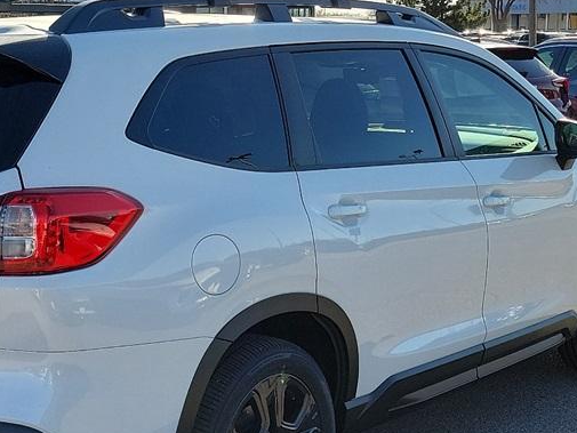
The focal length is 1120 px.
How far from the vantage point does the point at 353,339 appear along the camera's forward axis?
3892mm

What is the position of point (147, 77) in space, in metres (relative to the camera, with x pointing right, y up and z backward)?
(-0.42, 0.42, -3.36)

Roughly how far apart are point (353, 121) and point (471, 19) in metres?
56.5

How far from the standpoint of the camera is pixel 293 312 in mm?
3620

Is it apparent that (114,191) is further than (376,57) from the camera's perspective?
No

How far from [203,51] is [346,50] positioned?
2.64 feet

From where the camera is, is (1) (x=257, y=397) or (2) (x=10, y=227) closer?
(2) (x=10, y=227)

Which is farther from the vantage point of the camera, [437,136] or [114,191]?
[437,136]

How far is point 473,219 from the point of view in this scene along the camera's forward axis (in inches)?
176

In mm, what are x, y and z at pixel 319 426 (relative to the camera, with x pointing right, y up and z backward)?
(103, -711, -3809)

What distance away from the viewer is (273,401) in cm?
361

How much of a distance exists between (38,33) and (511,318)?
8.09ft

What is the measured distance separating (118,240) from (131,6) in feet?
3.21

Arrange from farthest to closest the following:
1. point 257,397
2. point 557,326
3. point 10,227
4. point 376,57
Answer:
1. point 557,326
2. point 376,57
3. point 257,397
4. point 10,227

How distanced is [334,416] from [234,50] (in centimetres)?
129

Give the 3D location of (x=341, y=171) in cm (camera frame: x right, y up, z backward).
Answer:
(18, 15, -391)

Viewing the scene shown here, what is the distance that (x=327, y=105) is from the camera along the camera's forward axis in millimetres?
4045

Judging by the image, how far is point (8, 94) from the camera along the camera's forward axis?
3.13 m

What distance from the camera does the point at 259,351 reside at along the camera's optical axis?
3496 mm

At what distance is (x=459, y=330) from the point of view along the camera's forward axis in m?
4.48

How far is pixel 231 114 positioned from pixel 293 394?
37.0 inches

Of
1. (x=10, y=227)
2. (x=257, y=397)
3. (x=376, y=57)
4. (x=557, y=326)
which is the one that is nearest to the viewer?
(x=10, y=227)

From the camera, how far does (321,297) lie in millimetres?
3678
